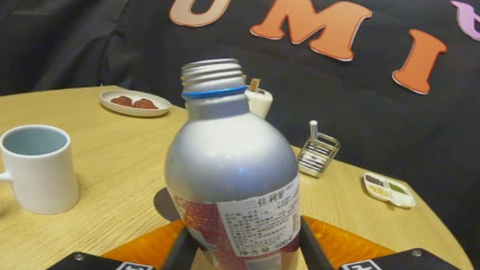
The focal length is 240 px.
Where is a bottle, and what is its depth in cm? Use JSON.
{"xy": [232, 163], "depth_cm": 9.6}
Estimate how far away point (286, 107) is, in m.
0.82
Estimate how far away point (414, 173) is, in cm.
73.5
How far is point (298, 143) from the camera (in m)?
0.84
